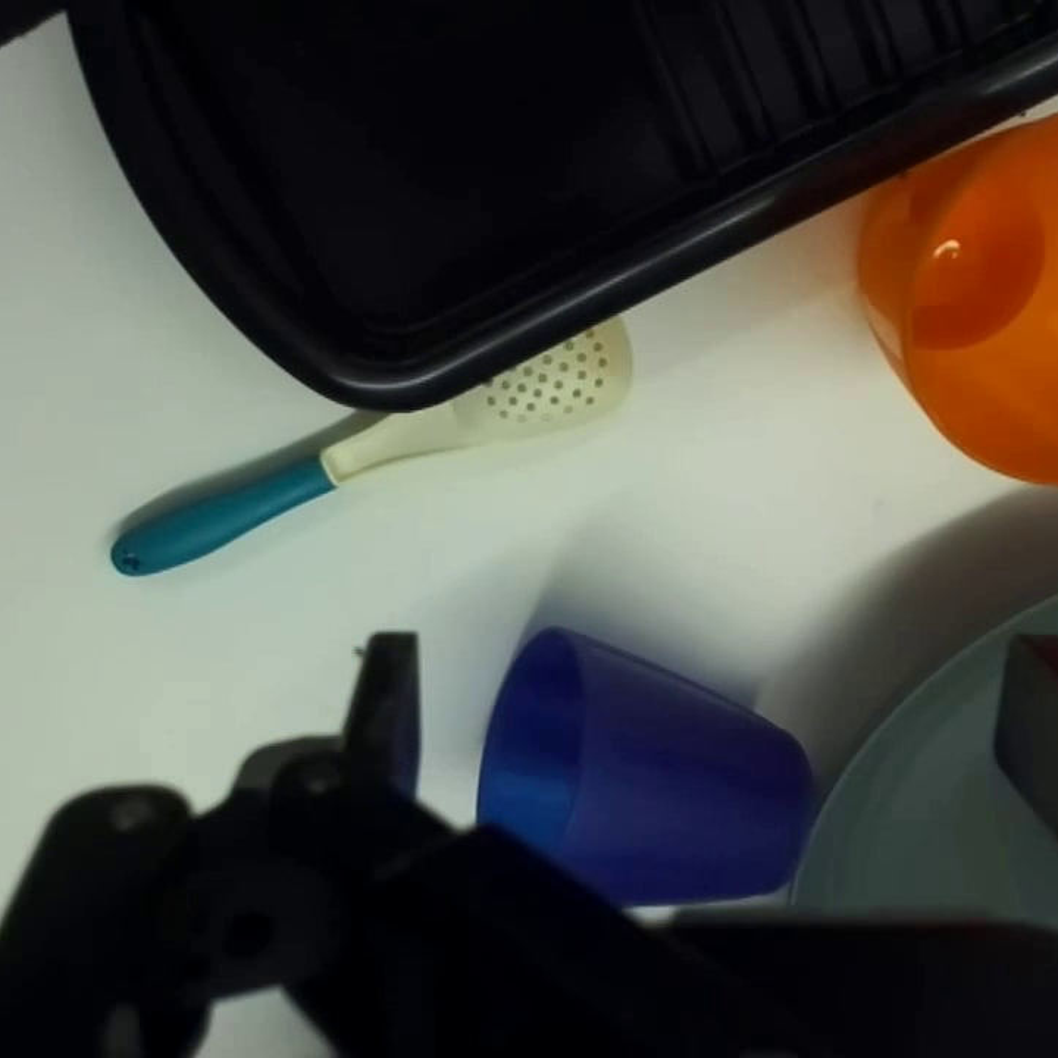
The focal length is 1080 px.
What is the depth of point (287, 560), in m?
0.327
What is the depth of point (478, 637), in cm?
33.6
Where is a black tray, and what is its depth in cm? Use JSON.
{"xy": [437, 174], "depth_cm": 28.4}
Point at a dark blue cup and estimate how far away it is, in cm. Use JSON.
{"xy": [645, 781], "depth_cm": 27.8}
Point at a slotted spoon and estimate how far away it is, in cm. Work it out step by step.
Pixel: (567, 384)
Endpoints: (128, 575), (631, 357)
Size in pixels = sqrt((631 - 128)**2 + (575 - 357)**2) = 548 px
Actual size ~ 15.9 cm
Depth = focal length * actual size / size in pixels = 1080 * 15.9 / 548 = 31.3 cm
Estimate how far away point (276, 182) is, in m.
0.285
